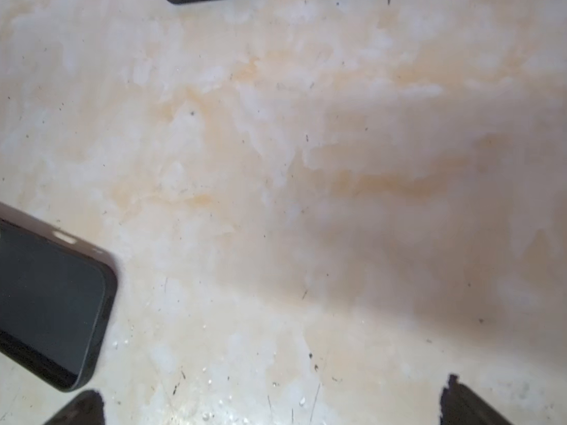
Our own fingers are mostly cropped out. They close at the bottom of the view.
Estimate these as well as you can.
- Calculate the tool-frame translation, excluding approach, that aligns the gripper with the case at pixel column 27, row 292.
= 162 millimeters to the left; 57 millimeters down
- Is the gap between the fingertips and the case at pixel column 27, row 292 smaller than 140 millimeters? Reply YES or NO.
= NO
